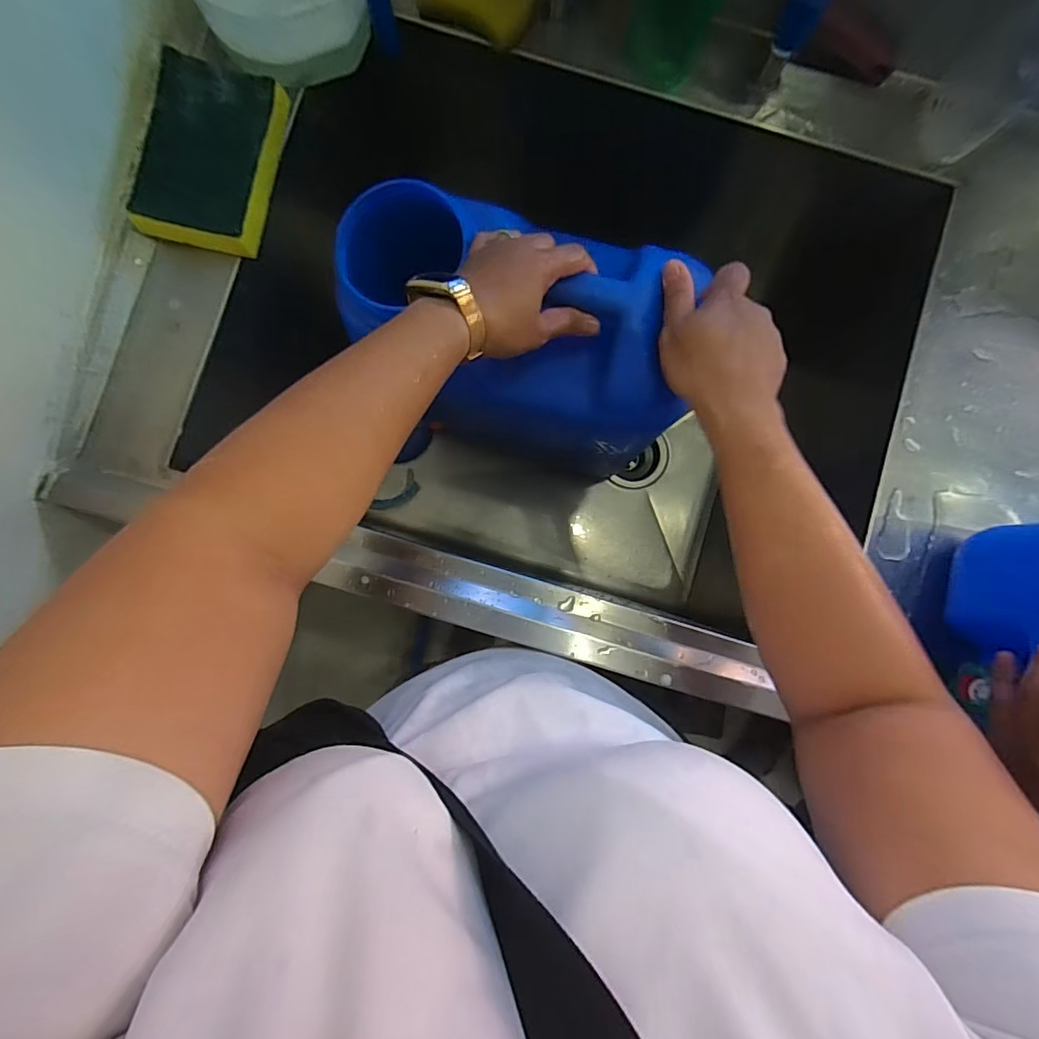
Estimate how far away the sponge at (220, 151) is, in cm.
43.7
